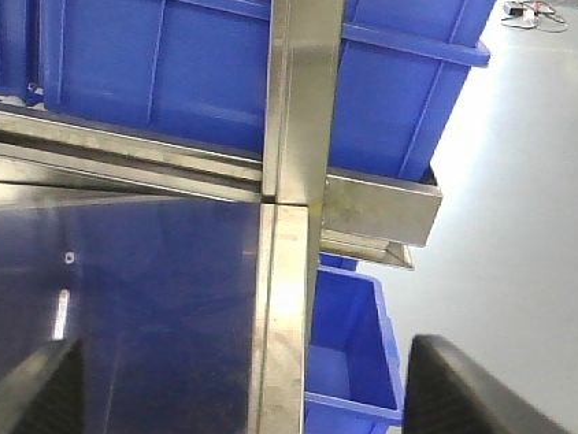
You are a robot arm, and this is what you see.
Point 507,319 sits 195.2 cm from the camera.
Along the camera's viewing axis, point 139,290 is 56.1 cm out.
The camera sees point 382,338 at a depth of 127.6 cm.
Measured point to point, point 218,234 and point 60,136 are 22.1 cm apart.
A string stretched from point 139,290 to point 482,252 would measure 185.1 cm.
